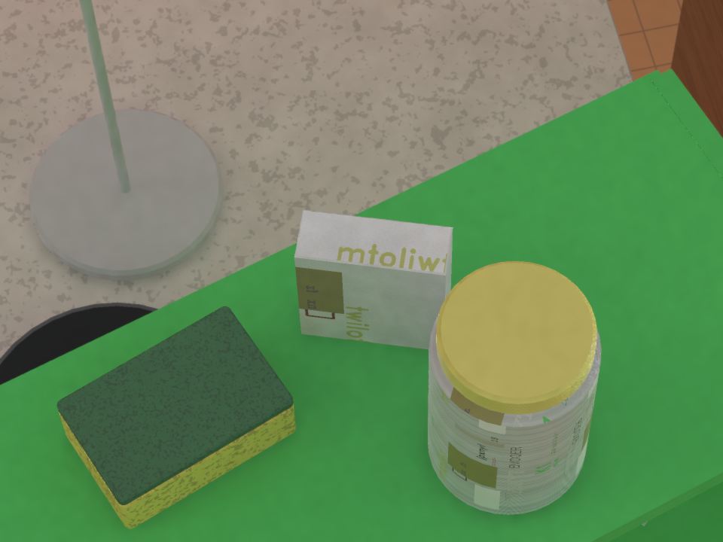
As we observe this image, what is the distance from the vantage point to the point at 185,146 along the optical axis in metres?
1.820

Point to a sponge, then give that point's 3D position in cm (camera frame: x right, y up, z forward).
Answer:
[178, 416], at (-9.1, -7.2, 113.2)

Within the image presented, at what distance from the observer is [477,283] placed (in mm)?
1059

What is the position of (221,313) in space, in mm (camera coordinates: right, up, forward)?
(-71, -22, 1159)

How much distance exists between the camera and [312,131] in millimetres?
1841

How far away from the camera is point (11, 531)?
1.144 metres

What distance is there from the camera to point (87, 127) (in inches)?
72.07

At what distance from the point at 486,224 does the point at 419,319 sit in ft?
0.292

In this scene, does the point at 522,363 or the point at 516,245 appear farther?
the point at 516,245

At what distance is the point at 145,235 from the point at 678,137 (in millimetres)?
635

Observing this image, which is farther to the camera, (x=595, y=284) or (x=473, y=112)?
(x=473, y=112)

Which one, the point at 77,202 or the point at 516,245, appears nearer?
the point at 516,245

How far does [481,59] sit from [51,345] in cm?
43.6

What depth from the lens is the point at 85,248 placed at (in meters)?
1.777

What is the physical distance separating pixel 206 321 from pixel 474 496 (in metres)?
0.161

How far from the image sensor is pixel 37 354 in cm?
169.1

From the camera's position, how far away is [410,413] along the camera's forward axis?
117.1 cm

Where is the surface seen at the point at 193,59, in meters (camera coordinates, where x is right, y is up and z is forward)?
(-0.137, 0.173, 1.877)
